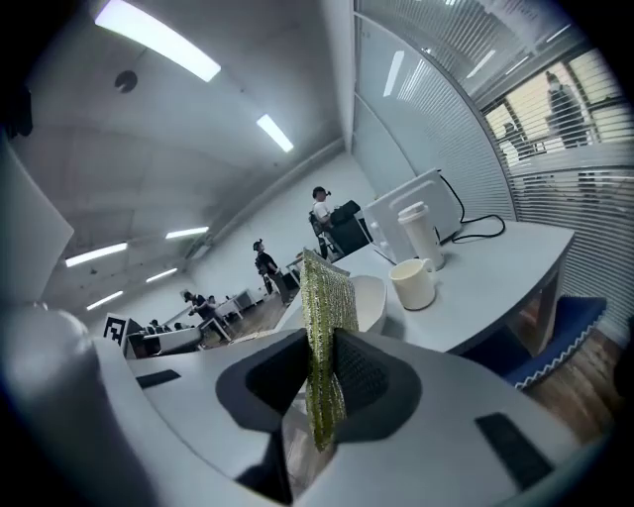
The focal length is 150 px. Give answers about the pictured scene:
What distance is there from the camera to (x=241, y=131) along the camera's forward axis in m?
2.192

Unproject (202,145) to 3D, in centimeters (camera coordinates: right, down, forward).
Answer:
(-219.5, -201.4, 194.8)

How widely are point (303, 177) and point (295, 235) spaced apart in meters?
1.637

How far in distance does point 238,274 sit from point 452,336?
572.9 centimetres

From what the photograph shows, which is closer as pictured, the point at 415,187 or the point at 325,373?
the point at 325,373

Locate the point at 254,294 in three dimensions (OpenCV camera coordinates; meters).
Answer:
(-2.399, 1.398, 4.919)

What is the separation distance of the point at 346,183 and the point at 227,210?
355.8cm

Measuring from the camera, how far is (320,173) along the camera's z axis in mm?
3775

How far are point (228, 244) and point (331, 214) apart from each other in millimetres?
4631

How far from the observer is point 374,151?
2.098 m

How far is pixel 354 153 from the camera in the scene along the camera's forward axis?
319.0cm

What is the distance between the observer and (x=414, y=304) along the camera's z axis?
29.3cm

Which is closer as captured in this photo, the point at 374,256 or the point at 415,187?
the point at 415,187

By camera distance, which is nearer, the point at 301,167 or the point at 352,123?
the point at 352,123

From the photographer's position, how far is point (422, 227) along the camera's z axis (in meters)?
0.348

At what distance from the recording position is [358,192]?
11.904 ft

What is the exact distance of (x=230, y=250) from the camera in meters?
4.786
